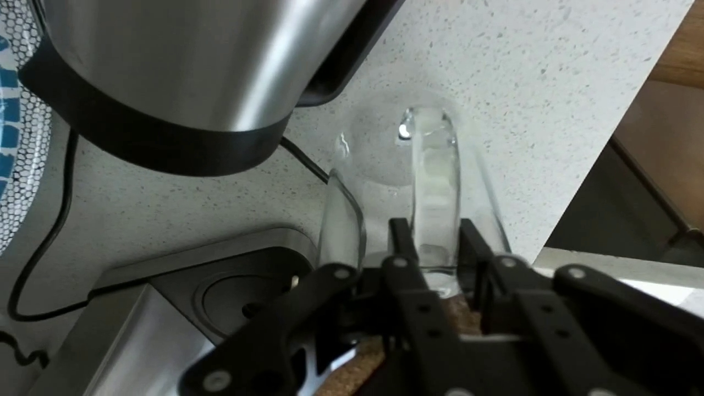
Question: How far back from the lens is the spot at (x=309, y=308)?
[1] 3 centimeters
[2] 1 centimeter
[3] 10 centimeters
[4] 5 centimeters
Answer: 3

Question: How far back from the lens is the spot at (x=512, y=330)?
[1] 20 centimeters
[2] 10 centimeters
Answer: 2

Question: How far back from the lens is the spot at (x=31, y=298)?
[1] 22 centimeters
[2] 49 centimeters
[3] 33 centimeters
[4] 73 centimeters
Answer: 2

